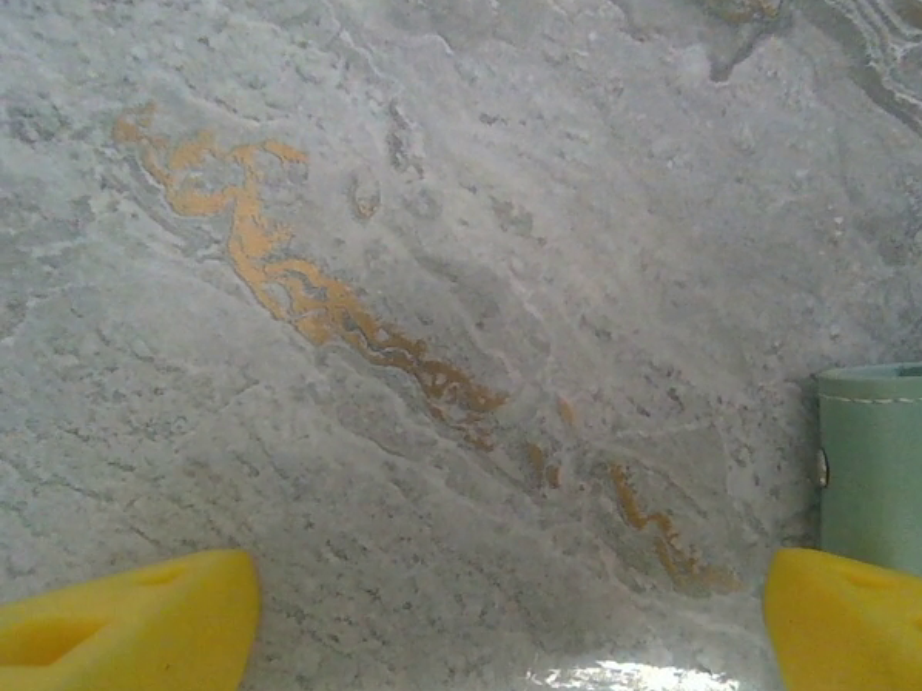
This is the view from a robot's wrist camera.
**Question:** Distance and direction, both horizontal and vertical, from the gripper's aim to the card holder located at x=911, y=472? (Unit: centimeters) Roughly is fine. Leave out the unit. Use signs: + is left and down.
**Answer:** -6, -2

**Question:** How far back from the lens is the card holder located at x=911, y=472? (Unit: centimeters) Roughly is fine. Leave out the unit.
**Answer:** 9

